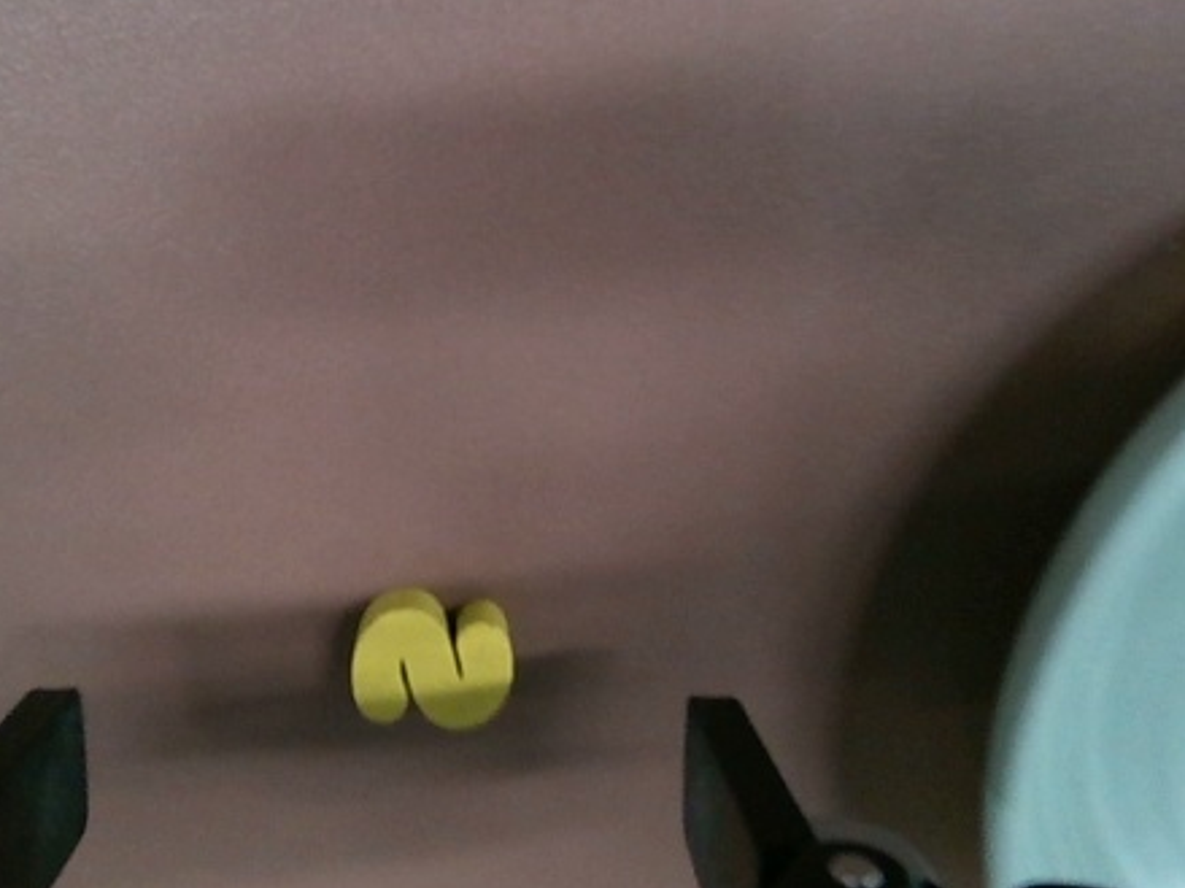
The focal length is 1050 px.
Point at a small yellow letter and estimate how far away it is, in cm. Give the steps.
Position in the image: (460, 676)
Edge pixels: (355, 651), (511, 668)
Apparent size = sqrt((511 - 355)**2 + (668 - 651)**2) = 157 px
Real size ~ 2.4 cm
Depth = focal length * real size / apparent size = 1050 * 2.4 / 157 = 16.1 cm
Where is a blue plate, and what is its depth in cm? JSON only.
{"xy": [1153, 757], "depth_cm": 16.9}
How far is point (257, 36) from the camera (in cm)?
14.4
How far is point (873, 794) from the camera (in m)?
0.176
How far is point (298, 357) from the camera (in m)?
0.156
